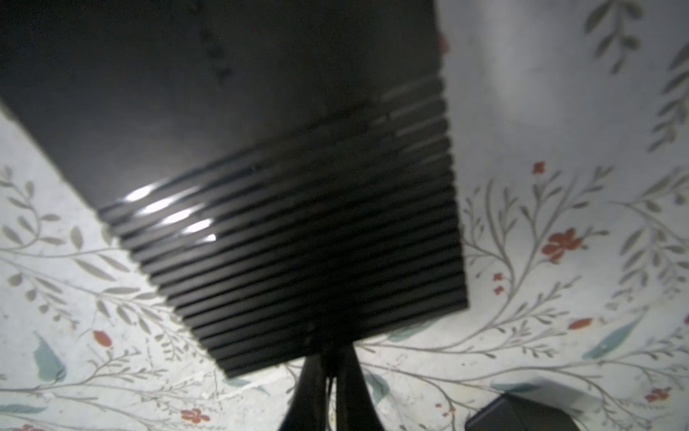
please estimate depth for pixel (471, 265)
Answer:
3.5in
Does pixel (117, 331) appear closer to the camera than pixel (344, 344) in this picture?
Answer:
No
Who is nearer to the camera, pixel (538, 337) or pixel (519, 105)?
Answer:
Pixel (519, 105)
